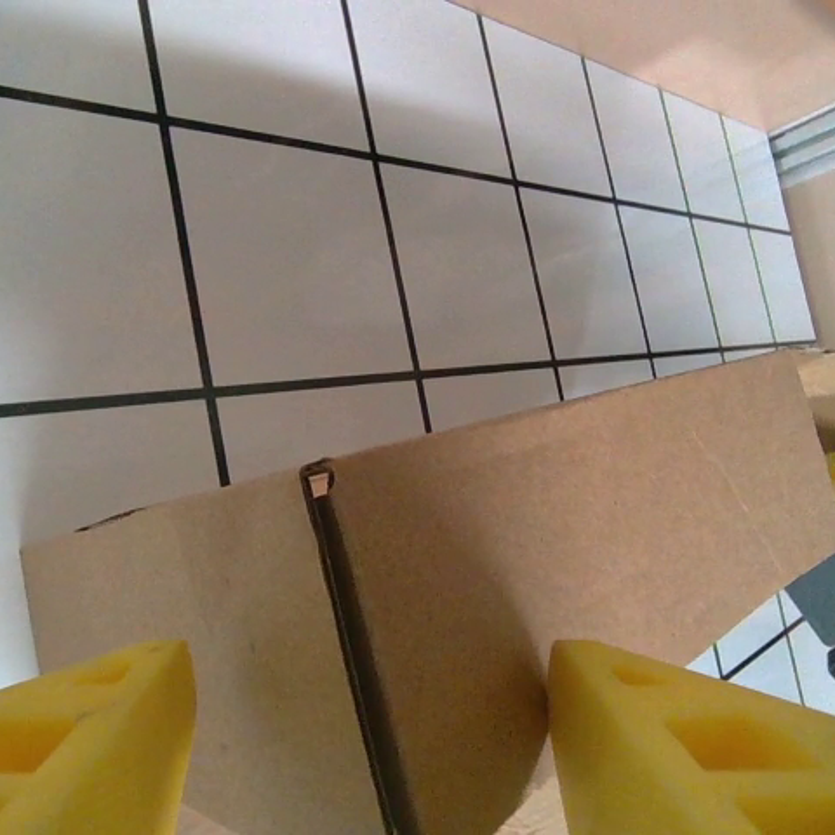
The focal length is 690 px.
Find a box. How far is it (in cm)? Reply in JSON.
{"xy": [371, 604], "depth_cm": 7.7}
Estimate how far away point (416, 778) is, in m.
0.07
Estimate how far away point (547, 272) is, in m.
0.37
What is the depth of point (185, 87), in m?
0.25
